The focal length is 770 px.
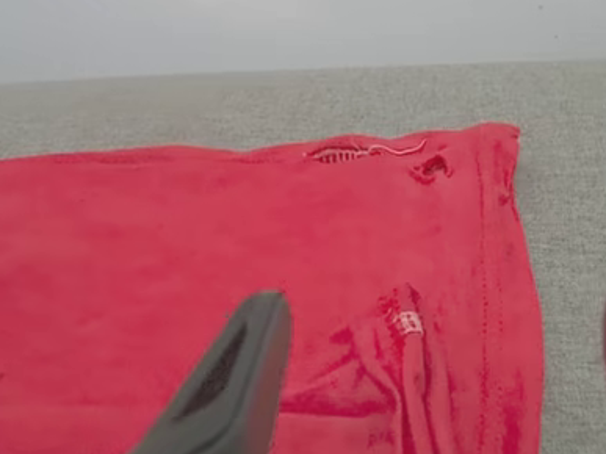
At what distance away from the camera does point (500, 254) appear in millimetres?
254

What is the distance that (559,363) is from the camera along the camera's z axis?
0.22m

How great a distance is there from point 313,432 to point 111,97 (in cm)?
24.2

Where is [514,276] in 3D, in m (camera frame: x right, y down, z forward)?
(0.070, 0.017, 0.249)

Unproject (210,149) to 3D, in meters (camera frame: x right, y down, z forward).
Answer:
(-0.036, -0.032, 0.322)

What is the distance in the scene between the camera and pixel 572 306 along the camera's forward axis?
237 mm

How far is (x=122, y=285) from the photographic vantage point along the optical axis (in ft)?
0.89

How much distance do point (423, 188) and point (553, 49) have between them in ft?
1.01

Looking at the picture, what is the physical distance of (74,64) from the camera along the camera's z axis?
59.1 centimetres

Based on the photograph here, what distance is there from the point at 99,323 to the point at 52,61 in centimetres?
38.3

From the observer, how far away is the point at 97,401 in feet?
0.78

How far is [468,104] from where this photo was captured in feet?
1.11

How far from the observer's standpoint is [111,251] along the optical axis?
28.6 centimetres

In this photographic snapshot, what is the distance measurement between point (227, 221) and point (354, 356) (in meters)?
0.09

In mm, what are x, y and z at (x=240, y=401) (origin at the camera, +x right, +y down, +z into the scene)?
(-7, 20, 91)

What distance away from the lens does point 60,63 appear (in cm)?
59.3
